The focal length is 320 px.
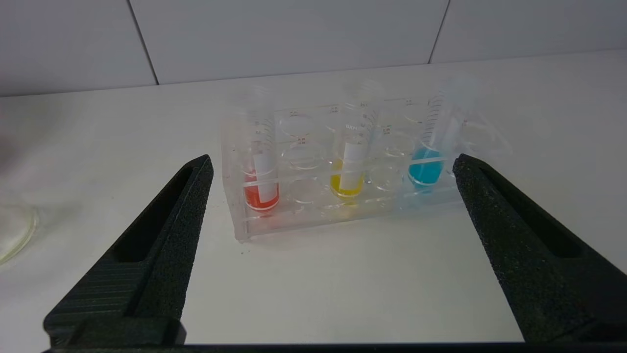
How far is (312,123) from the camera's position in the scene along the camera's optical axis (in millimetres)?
386

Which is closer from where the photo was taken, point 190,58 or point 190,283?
point 190,283

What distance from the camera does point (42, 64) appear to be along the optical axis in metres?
0.375

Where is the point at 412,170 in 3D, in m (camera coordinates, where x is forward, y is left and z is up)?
(0.306, -0.099, 0.004)

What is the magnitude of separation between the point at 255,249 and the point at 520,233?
22.3 cm

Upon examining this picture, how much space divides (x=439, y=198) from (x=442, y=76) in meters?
0.235

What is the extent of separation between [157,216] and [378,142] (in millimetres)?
309

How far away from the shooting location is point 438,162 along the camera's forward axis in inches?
11.52

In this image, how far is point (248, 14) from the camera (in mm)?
382

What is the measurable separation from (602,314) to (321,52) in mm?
429

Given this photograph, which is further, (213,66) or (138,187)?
(213,66)

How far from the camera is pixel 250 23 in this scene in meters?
0.390

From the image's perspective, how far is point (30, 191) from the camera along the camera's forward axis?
302 mm

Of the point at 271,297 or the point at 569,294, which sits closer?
the point at 569,294

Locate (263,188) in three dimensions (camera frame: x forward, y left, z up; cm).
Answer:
(27.0, 4.0, -1.2)

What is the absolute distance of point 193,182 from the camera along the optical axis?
101 mm

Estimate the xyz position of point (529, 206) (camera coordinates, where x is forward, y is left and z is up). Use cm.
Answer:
(8.9, -6.2, -0.9)

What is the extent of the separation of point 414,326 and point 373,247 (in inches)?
2.75

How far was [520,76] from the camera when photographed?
48.0 cm

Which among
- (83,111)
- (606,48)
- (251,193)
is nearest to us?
(251,193)

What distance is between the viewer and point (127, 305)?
0.206 feet

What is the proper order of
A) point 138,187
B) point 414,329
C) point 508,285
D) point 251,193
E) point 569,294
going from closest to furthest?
point 569,294 < point 508,285 < point 414,329 < point 251,193 < point 138,187
